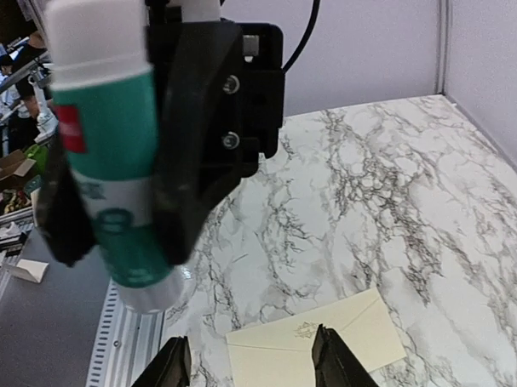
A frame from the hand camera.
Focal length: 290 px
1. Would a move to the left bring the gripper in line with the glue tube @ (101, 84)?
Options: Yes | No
Yes
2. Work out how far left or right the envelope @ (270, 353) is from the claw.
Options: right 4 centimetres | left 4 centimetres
right 4 centimetres
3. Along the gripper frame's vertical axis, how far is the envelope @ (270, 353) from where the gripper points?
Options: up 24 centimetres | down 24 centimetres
down 24 centimetres
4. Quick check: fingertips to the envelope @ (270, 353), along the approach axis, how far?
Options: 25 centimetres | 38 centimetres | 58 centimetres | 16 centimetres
16 centimetres
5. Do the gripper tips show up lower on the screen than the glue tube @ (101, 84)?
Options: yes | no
yes
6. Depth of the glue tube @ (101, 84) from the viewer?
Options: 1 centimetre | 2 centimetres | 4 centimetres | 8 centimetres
4 centimetres
